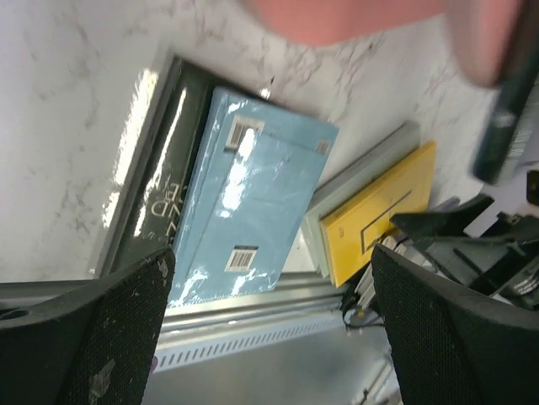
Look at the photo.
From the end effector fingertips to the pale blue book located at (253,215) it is 18.5cm.
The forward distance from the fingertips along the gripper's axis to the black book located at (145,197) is 9.7cm.
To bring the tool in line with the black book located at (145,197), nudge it left.
